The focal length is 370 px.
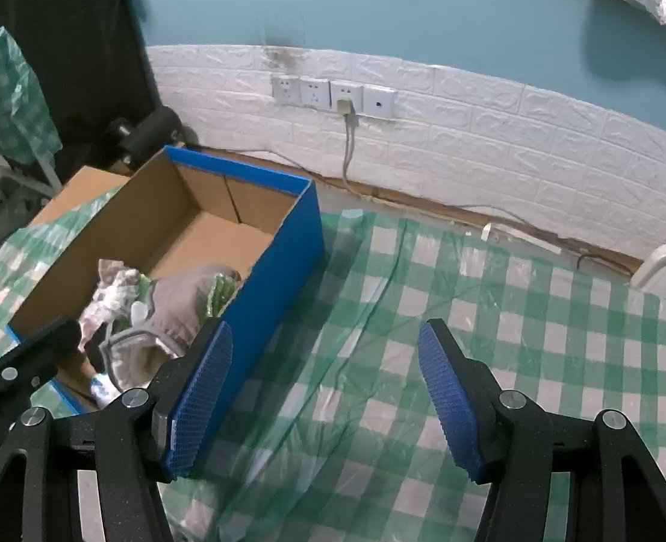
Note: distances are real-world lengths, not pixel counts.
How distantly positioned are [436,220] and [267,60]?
0.62m

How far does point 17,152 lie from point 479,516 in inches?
43.57

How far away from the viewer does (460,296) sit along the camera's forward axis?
15.97 inches

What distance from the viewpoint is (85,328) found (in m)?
0.36

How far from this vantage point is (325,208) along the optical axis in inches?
39.84

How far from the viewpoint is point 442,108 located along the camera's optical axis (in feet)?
2.46

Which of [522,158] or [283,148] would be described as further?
[283,148]

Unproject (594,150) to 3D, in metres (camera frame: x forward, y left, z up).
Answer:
(0.644, -0.582, 0.249)

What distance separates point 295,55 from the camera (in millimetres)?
793

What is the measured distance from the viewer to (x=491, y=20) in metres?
0.55

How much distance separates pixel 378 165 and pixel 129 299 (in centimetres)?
74.7

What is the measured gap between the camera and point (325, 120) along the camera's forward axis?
2.994ft

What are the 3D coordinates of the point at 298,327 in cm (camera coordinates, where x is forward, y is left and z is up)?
(38.6, 3.5, -5.9)

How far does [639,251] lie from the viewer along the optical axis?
0.76 meters

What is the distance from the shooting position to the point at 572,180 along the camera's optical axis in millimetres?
727

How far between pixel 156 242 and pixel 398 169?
26.28 inches

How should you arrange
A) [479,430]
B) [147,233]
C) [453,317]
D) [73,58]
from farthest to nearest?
[73,58]
[147,233]
[453,317]
[479,430]

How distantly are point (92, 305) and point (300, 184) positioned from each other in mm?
282

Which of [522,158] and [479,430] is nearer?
[479,430]

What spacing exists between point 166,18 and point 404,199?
0.88m

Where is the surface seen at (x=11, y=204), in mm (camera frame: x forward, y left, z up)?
(1111, 1355, 235)

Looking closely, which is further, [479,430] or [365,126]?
[365,126]

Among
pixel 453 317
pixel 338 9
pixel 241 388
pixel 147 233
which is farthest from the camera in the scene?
pixel 338 9
